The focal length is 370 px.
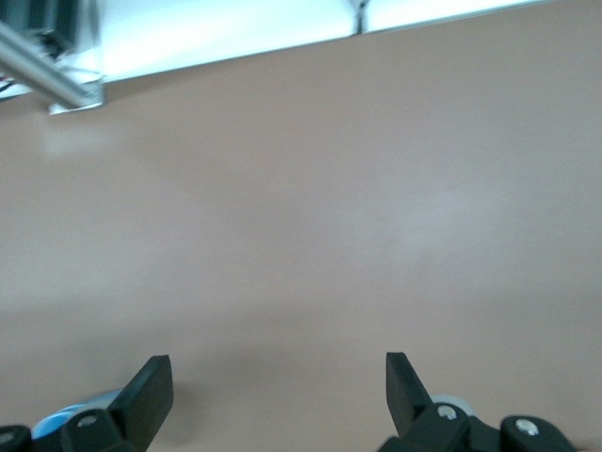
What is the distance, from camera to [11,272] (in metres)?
0.551

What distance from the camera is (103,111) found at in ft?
1.866

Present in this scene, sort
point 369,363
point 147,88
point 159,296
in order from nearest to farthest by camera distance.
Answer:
1. point 369,363
2. point 159,296
3. point 147,88

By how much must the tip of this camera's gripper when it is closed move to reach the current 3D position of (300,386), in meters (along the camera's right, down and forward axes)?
(0.007, 0.161, 0.339)

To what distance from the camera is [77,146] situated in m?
0.566

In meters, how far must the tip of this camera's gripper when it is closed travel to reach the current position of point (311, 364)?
0.366

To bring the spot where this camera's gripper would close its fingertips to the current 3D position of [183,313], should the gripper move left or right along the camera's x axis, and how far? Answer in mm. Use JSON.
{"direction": "left", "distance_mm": 162}

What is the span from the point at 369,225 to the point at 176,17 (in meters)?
0.446

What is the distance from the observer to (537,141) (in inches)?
19.99

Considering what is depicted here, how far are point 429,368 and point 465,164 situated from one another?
288 millimetres

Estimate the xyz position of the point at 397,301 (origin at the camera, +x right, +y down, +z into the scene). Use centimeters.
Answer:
(13.0, 10.3, 50.3)

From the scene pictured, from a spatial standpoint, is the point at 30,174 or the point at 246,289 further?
the point at 30,174

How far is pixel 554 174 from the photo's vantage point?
0.501 meters

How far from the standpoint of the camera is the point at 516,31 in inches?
20.68

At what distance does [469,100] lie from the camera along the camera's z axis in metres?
0.522

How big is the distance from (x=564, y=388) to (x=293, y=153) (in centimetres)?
48.4

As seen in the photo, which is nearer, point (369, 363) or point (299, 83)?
point (369, 363)

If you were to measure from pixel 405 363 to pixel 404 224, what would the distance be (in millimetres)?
396

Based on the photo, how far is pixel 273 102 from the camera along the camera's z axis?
1.795 feet

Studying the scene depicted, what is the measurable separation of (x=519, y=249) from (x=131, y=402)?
0.519m

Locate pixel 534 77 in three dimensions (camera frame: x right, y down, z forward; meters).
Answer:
(0.332, -0.215, 0.517)

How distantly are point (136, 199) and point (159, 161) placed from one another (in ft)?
0.218

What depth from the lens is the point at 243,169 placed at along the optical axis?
0.540 m

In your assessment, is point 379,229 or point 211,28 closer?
point 379,229

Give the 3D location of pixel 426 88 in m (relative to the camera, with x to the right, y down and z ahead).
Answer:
(0.180, -0.202, 0.529)

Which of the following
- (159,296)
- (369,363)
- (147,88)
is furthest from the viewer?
(147,88)

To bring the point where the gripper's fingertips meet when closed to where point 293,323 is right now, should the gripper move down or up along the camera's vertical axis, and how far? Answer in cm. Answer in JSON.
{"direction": "down", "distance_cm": 7.5}
